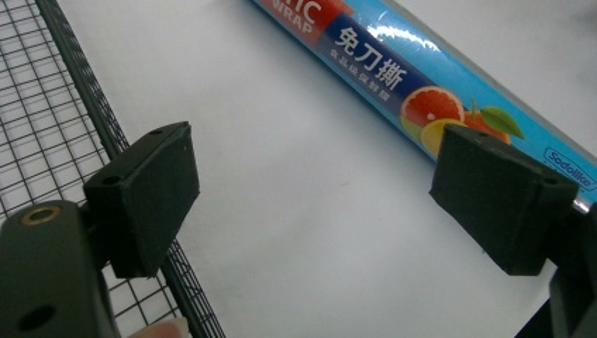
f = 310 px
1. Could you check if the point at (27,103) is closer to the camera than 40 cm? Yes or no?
yes
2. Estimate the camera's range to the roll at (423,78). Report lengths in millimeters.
approx. 181 mm
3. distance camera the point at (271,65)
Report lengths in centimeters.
approx. 22.8 cm
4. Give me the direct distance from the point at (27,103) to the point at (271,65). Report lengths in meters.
approx. 0.154 m
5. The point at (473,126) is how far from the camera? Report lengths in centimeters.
approx. 17.3 cm
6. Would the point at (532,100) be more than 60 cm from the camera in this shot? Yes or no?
no
